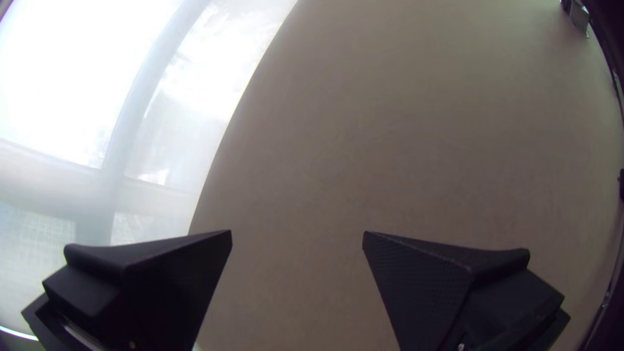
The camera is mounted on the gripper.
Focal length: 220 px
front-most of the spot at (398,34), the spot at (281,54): the spot at (398,34)
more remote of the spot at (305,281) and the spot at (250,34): the spot at (250,34)
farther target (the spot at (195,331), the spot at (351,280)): the spot at (351,280)
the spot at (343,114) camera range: 11.6 inches
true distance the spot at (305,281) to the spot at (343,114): 9.1 inches
